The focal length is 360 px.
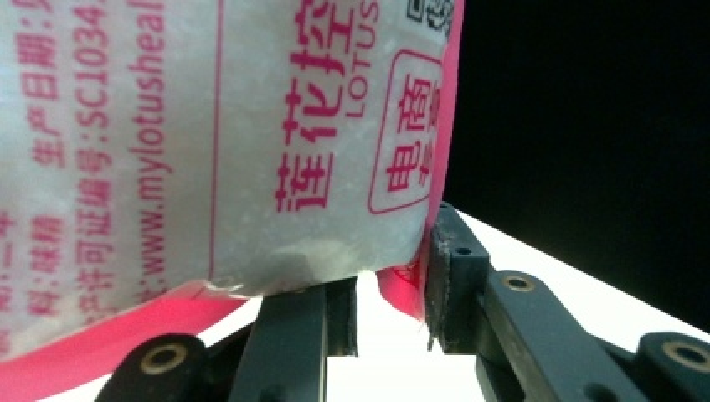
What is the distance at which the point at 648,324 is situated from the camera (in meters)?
0.228

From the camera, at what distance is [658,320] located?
232 mm

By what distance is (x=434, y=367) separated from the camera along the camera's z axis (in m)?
0.179

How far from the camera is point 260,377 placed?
0.167ft

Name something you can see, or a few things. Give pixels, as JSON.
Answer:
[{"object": "bag", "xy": [252, 143]}]

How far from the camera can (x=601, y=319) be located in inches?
9.00

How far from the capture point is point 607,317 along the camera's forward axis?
0.231 meters

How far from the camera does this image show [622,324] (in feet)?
0.743

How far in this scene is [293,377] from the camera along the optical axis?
5.1cm
